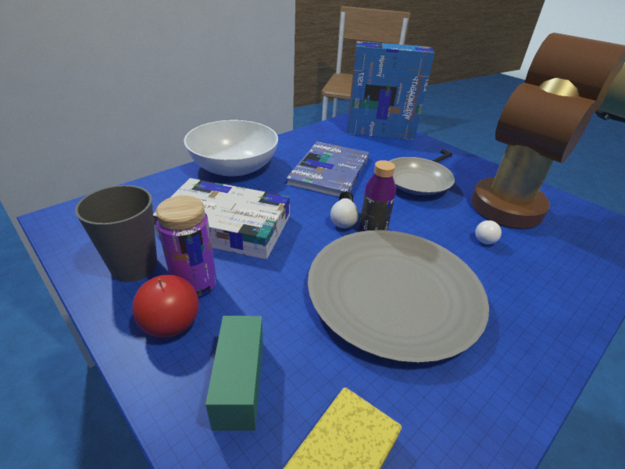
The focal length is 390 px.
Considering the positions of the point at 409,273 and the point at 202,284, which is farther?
the point at 409,273

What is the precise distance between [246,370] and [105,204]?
32.0cm

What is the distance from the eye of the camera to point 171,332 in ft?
1.490

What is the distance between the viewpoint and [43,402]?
1229 millimetres

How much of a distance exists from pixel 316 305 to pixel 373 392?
127 mm

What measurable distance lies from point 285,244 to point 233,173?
210mm

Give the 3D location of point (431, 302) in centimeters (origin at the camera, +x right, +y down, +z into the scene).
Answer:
(16.6, 9.5, 54.4)

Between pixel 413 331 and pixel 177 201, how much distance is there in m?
0.341

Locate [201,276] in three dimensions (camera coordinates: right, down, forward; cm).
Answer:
(-14.5, 5.5, 51.2)

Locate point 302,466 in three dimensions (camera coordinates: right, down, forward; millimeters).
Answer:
(-9, 208, 349)

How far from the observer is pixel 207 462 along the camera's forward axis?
1.224 ft

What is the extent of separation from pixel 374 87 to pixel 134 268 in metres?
0.667

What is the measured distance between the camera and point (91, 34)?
86.9cm

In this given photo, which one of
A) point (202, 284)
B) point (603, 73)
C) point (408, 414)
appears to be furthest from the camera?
point (603, 73)

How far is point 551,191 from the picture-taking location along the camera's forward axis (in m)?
0.813

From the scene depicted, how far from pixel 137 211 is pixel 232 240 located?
14.1cm

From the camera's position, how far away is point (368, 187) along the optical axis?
61.2 cm

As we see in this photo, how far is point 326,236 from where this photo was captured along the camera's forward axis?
0.656 meters

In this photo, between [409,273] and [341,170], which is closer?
[409,273]

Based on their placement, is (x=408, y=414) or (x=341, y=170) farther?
(x=341, y=170)

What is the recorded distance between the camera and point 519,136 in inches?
24.93

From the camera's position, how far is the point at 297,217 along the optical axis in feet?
2.277

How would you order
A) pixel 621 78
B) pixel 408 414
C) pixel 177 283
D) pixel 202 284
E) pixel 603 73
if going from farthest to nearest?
1. pixel 621 78
2. pixel 603 73
3. pixel 202 284
4. pixel 177 283
5. pixel 408 414
